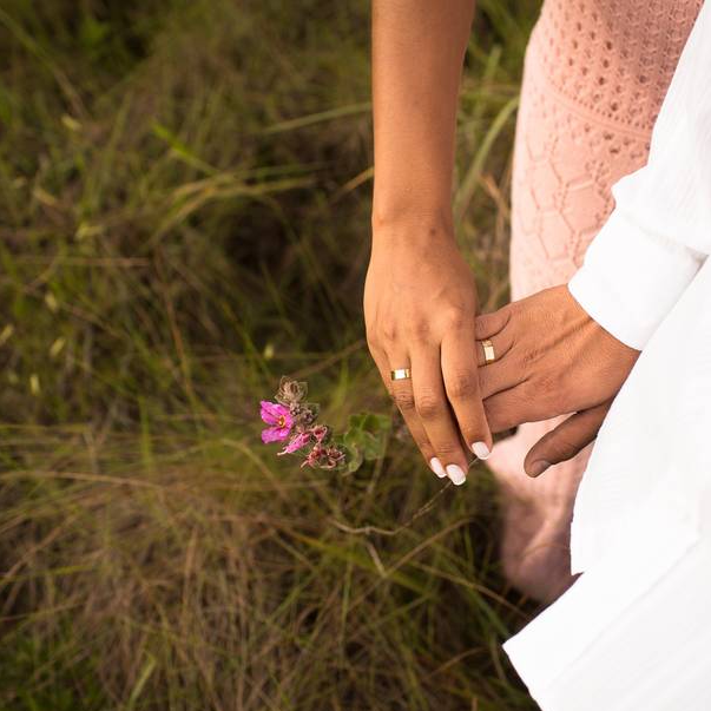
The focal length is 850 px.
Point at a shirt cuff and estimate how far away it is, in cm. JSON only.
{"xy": [632, 280], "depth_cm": 51.8}
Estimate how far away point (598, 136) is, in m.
0.646
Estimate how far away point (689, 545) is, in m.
0.406
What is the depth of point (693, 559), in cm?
40.4
